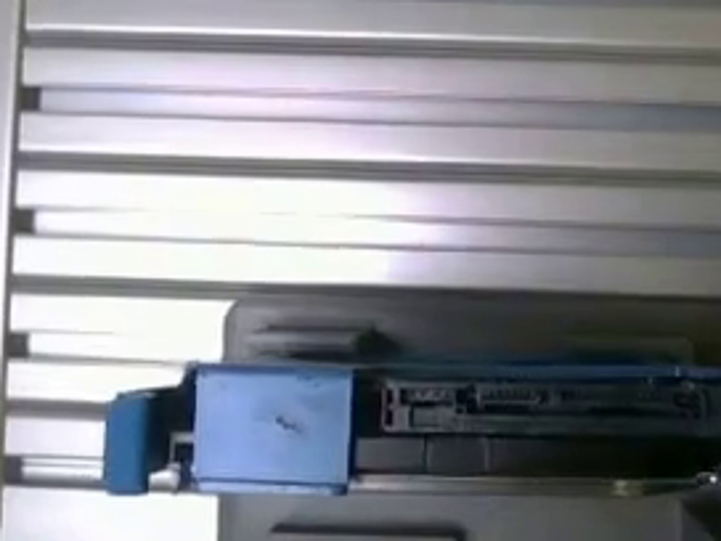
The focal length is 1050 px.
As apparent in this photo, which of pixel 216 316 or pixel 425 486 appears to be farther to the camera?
pixel 216 316

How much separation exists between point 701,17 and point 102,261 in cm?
20.7

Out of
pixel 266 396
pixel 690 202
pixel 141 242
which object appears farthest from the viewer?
pixel 141 242

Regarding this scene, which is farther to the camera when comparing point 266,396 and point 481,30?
point 481,30

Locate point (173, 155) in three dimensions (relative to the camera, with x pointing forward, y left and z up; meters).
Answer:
(0.342, 0.059, 0.037)

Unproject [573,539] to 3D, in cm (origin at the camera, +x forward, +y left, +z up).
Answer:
(31.6, -6.5, -8.2)

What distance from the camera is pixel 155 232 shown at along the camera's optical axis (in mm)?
342

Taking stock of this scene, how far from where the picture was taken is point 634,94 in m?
0.323

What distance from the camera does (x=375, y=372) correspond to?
17.8cm

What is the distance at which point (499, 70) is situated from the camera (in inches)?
12.95

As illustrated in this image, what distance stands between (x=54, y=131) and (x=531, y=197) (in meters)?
0.156

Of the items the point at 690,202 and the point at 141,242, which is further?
the point at 141,242

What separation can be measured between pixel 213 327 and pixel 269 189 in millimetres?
47

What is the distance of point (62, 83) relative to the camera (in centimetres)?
34.9

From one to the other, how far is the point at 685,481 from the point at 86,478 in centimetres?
22.5

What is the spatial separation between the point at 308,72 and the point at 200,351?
0.095 m

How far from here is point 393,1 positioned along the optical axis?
334 mm

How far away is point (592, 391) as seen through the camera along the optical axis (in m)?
0.173

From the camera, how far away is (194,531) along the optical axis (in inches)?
13.28

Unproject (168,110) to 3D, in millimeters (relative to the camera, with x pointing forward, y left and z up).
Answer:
(343, 61, 52)

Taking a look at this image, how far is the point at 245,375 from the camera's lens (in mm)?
175

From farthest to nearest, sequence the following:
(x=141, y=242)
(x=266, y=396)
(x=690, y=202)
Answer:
(x=141, y=242), (x=690, y=202), (x=266, y=396)
